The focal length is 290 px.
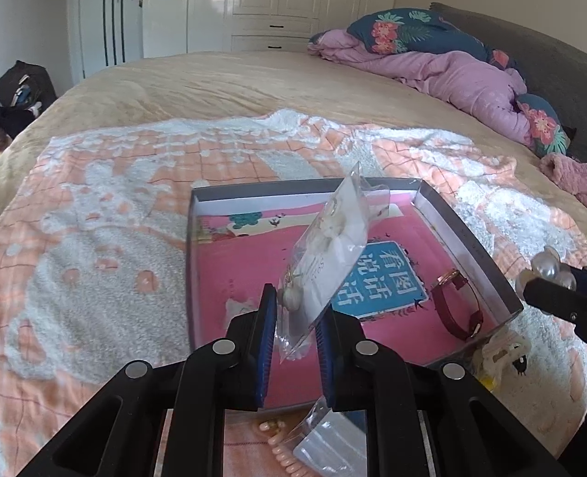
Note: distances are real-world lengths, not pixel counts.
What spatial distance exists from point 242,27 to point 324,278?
8.758 ft

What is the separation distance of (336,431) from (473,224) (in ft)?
1.138

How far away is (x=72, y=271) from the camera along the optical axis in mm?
231

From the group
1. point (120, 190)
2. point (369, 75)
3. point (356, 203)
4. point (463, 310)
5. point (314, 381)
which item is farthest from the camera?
point (369, 75)

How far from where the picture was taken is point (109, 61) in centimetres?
215.6

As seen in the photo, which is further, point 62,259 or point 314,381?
point 62,259

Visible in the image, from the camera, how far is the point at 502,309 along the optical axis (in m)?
0.237

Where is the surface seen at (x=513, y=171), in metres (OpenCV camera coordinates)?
(0.518, -0.151, 0.508)

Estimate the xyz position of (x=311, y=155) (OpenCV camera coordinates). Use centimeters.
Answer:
(2.9, -13.5, 44.8)

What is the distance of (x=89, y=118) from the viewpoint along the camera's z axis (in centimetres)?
52.5

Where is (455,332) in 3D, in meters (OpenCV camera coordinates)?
(0.153, 0.090, 0.227)

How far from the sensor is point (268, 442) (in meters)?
0.150

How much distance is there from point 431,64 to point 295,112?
0.930m

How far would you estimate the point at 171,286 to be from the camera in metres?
0.244

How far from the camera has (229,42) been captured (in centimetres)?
203.5

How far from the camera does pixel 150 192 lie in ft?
1.097

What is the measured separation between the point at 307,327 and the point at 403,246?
9.65 inches

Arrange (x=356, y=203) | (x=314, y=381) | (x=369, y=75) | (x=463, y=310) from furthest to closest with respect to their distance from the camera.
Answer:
(x=369, y=75) > (x=463, y=310) > (x=314, y=381) > (x=356, y=203)

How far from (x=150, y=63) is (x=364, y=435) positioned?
59.76 inches

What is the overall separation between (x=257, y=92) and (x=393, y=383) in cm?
79.8

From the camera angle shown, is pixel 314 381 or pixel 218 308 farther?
pixel 218 308

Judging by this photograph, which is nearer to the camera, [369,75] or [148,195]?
[148,195]

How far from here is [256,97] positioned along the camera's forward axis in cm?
67.5
